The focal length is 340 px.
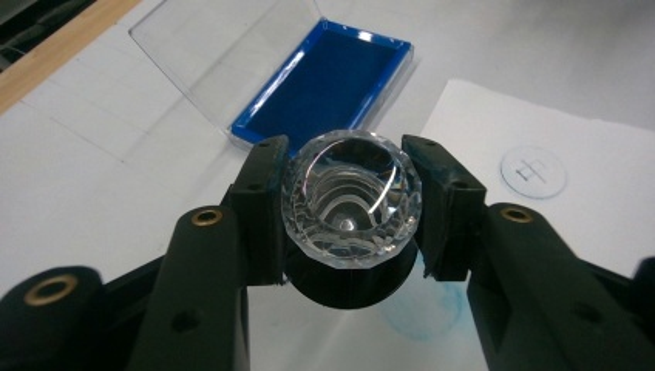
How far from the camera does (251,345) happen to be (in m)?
0.186

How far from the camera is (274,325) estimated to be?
0.190 m

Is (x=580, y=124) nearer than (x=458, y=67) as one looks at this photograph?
Yes

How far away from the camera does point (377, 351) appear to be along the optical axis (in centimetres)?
17.8

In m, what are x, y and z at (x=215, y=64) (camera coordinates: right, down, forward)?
(-0.084, -0.091, 0.249)

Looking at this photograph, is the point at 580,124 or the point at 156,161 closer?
the point at 580,124

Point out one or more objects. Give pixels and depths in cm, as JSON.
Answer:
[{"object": "stamp", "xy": [351, 203], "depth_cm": 9.8}]

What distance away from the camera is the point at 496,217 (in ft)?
0.257

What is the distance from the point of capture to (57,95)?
312 millimetres

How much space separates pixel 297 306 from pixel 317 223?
4.63 inches

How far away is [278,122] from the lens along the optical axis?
0.794 feet

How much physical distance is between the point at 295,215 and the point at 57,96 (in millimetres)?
338

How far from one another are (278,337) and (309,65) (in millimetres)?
196

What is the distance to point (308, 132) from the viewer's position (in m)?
0.234

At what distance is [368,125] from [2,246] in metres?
0.276

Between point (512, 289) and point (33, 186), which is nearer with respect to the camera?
point (512, 289)

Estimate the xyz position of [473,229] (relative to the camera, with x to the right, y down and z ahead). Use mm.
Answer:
(37, 11, 84)

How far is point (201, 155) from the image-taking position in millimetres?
256
